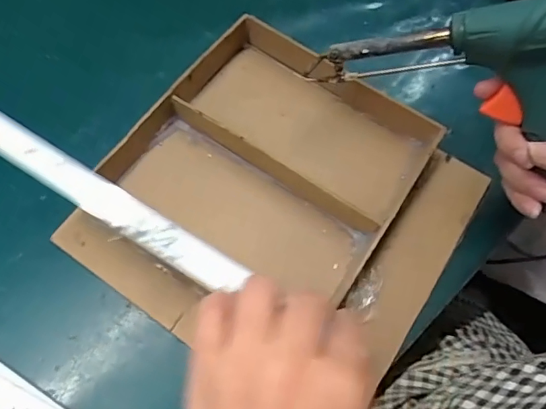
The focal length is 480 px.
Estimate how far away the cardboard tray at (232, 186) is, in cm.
38.3
